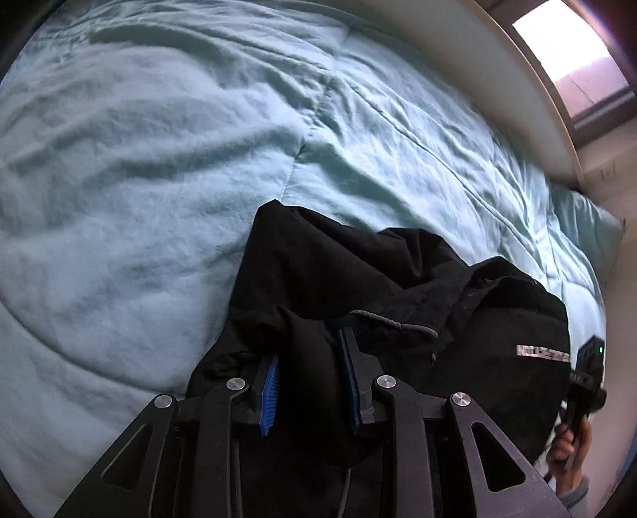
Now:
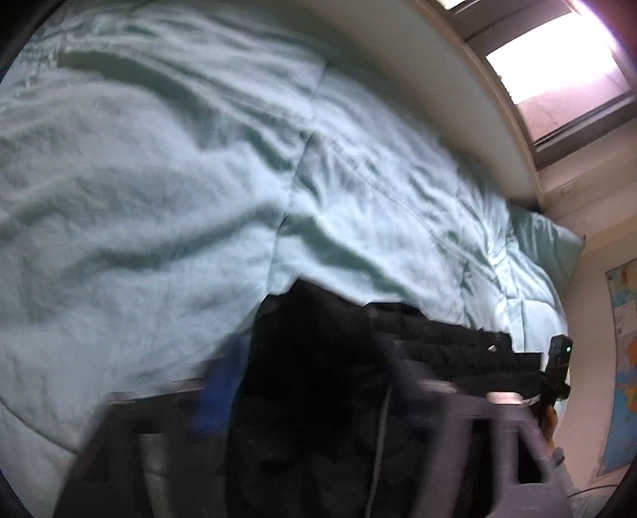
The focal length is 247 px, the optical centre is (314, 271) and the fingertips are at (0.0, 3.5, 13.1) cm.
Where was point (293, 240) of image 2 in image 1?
[311, 166]
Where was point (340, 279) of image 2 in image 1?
[360, 207]
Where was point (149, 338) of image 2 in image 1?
[151, 234]
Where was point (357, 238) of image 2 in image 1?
[381, 173]
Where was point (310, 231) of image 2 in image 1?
[329, 158]
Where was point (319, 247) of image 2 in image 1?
[338, 174]
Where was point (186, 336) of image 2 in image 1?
[188, 236]
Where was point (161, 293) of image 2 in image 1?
[170, 197]
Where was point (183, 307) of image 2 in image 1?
[189, 208]
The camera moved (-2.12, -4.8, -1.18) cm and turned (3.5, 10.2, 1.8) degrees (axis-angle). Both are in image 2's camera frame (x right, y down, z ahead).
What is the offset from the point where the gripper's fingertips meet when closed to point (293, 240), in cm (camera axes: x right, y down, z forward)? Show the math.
In image 1: (311, 166)
Lens distortion: too large to triangulate
Depth ~ 19.0 cm
Right of the camera = (x - centre x) * depth / focal length = (293 - 314) * 19.0 / 247 = -1.6 cm
Down from the camera = (y - centre y) * depth / focal length = (240 - 271) * 19.0 / 247 = -2.4 cm
From the fingertips = (right, down, depth) - fingertips = (-1.6, -2.4, 19.0) - (0.0, 3.5, 13.1) = (-1.6, -5.9, 5.9) cm
Between the fingers? no
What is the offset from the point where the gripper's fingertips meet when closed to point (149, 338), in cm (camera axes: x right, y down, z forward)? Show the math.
In image 1: (151, 234)
Lens distortion: too large to triangulate
Depth ~ 11.3 cm
Right of the camera ~ -9.3 cm
Down from the camera ~ 3.8 cm
From the fingertips = (right, down, depth) - fingertips = (-9.3, 3.8, 11.3) - (0.0, 3.5, 13.1) = (-9.3, 0.3, -1.8) cm
Between the fingers? no
